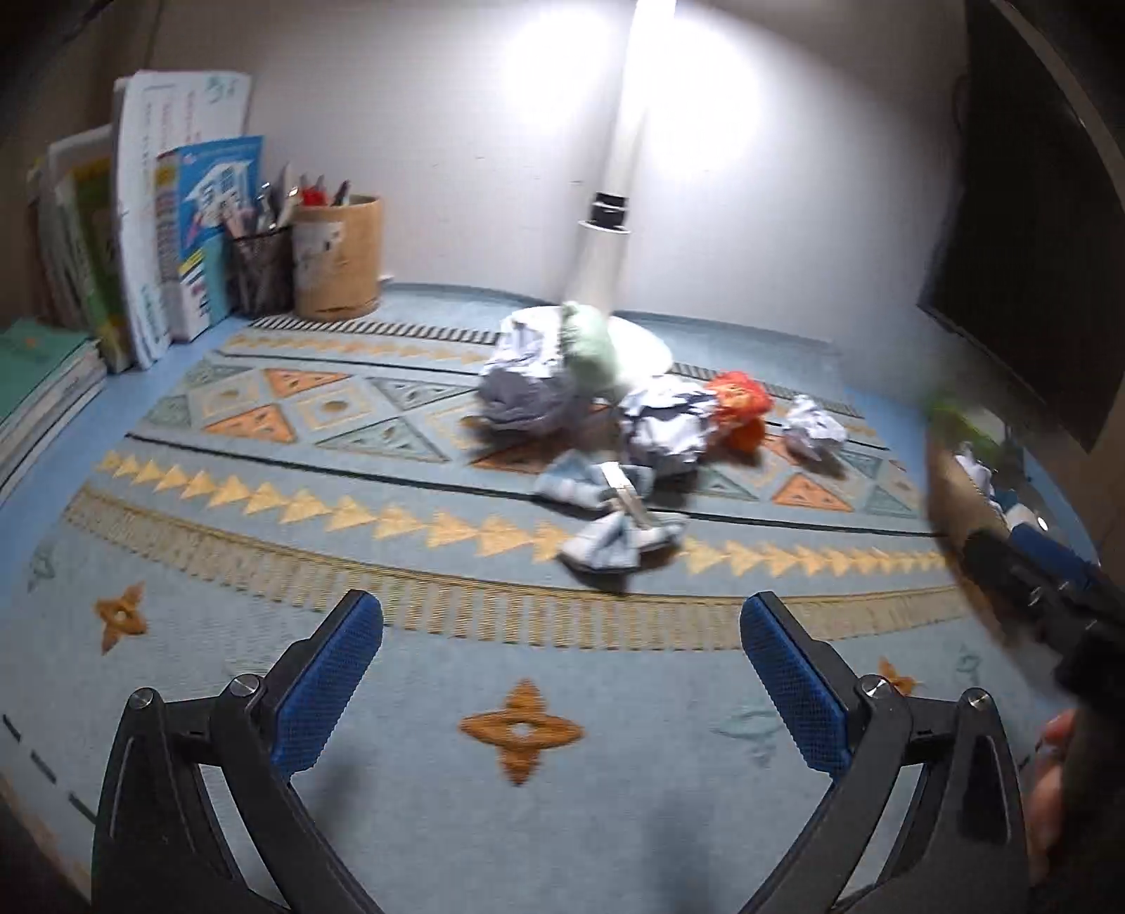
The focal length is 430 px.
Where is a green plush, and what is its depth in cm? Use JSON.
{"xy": [588, 350], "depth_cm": 22.3}
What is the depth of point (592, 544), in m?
0.202
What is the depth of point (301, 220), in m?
0.306
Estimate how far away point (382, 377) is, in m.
0.308
